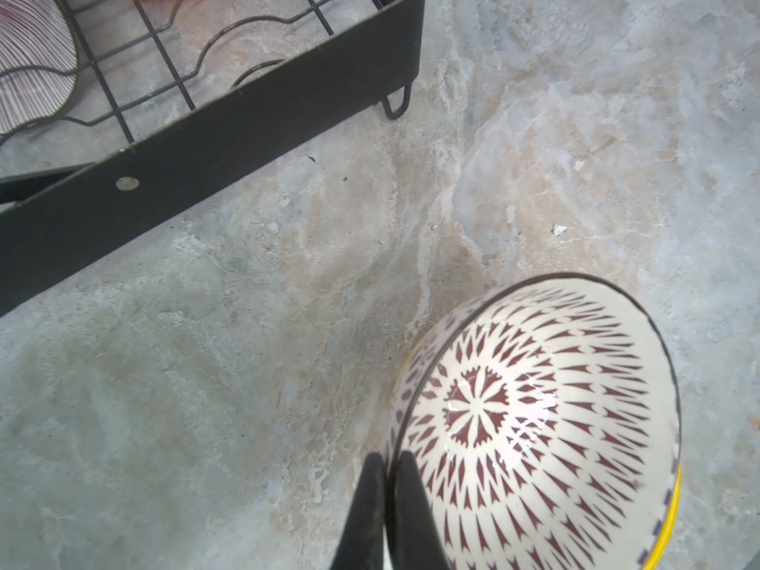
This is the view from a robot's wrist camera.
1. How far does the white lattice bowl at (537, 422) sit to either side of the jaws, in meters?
Right by 0.066 m.
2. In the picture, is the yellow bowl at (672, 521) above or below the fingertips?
Below.
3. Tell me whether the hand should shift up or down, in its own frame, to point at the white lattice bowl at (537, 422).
Down.
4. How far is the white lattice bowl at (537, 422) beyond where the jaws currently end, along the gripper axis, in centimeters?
4.0 cm.
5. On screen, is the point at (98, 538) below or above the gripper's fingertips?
Below.
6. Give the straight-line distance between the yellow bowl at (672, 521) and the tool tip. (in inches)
4.2 in.
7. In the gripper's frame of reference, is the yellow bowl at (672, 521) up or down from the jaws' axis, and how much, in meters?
Down by 0.034 m.
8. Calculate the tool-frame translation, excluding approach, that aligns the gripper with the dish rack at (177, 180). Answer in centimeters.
Left by 9.6 cm, then up by 5.6 cm.
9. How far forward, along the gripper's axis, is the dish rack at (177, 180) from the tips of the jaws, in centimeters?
9.9 cm.
